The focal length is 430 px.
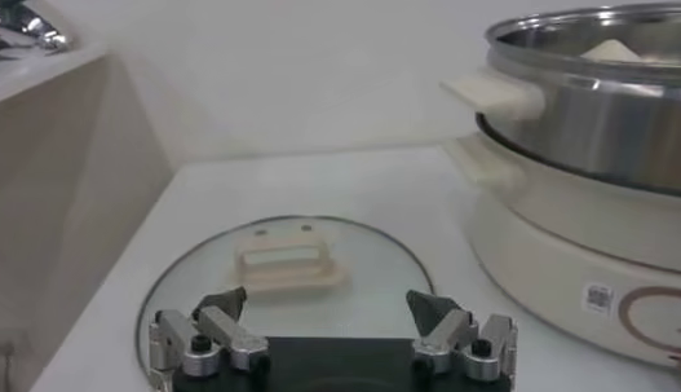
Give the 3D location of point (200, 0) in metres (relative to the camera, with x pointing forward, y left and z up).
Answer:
(0.601, 0.203, 0.283)

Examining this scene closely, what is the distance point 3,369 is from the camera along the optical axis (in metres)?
0.954

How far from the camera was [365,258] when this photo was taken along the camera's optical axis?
45.7 cm

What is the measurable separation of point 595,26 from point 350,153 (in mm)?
367

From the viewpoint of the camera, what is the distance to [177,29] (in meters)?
0.619

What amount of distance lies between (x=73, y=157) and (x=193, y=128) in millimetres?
225

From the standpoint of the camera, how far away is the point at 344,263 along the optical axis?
1.482 ft

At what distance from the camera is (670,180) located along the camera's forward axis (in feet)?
0.845

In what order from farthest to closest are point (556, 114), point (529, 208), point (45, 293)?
point (45, 293), point (529, 208), point (556, 114)

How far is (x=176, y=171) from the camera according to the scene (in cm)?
72.6

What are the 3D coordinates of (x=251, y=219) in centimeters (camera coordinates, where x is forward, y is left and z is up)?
(53.8, 11.5, -3.0)

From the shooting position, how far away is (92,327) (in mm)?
386

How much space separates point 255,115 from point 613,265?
0.533 m

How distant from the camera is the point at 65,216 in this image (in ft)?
2.498

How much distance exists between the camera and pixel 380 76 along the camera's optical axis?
2.176ft

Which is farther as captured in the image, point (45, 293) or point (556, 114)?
point (45, 293)

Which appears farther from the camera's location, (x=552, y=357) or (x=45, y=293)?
(x=45, y=293)

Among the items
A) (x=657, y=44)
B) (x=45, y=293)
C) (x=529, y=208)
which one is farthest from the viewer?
(x=45, y=293)

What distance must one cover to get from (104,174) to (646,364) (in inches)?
30.57

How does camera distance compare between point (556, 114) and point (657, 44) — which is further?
point (657, 44)

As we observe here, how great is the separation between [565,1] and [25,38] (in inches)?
29.76

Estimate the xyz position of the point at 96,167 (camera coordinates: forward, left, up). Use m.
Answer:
(0.718, 0.430, 0.050)

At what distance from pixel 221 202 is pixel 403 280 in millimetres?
283
